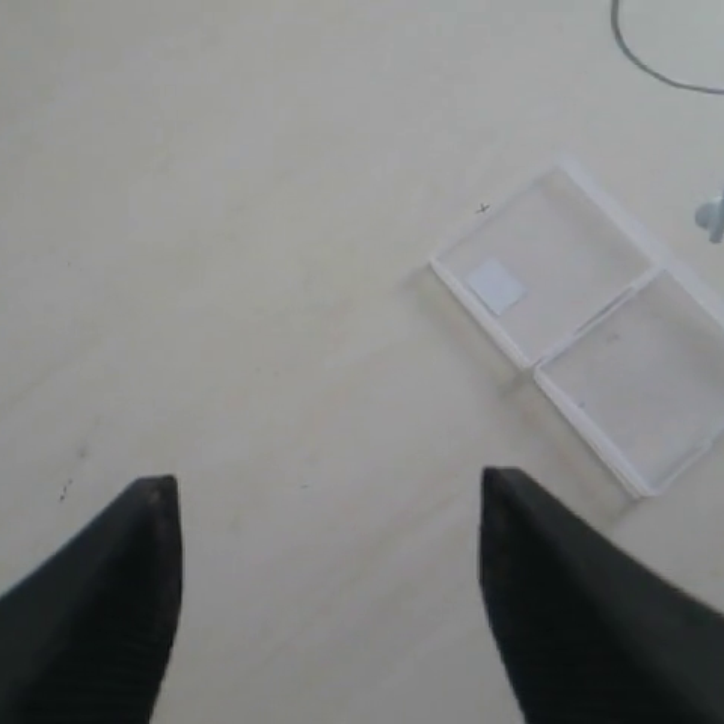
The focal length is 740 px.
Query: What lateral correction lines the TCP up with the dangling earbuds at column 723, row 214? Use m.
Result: 0.248 m right
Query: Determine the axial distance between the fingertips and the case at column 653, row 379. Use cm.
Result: 29.9 cm
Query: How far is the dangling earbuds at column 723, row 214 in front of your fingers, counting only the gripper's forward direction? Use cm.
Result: 35.6 cm
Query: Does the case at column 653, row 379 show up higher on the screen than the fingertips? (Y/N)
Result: Y
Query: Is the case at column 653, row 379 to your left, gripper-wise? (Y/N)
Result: N
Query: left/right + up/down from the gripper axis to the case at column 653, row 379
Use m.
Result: 0.195 m right; 0.110 m down
